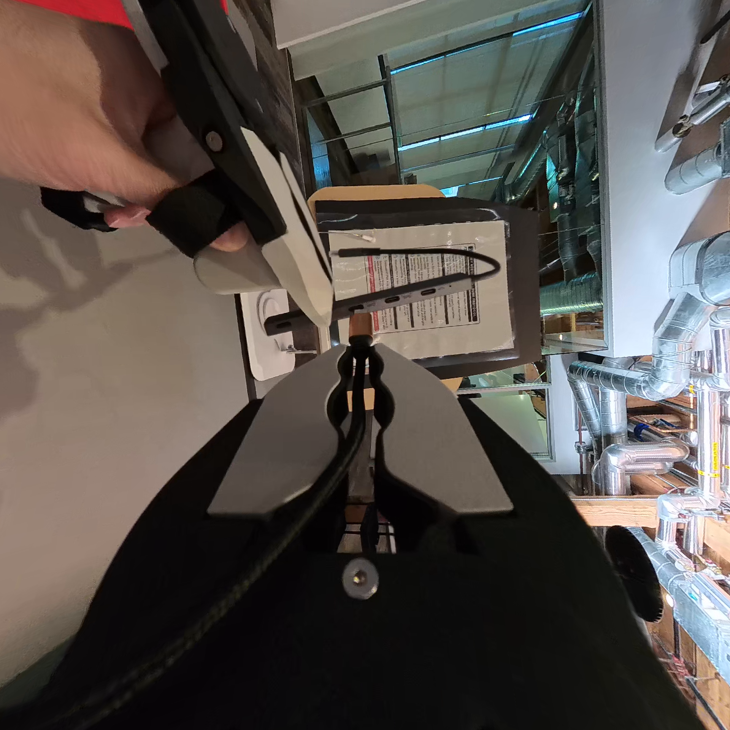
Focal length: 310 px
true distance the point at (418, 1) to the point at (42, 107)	3.48 metres
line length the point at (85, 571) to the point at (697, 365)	3.46 metres
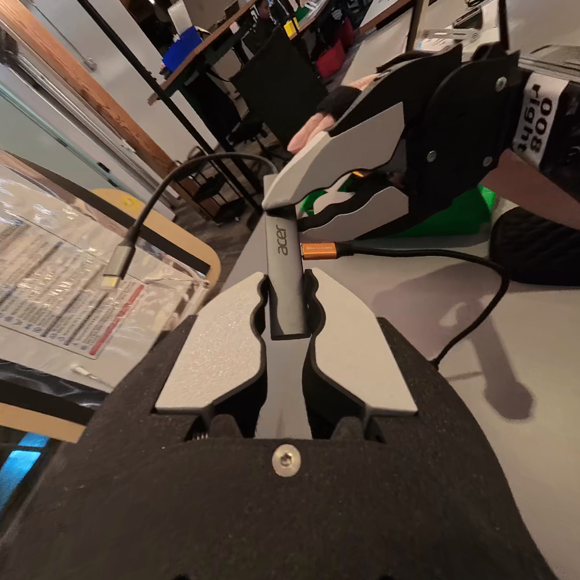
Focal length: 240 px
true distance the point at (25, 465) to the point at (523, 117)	3.69 metres
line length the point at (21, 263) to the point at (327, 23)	5.28 metres
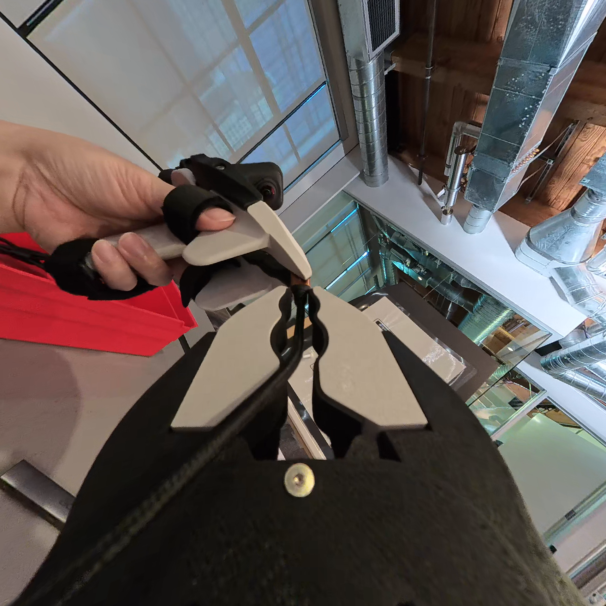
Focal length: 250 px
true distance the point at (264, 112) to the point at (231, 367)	3.38 metres
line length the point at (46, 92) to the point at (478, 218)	3.68 metres
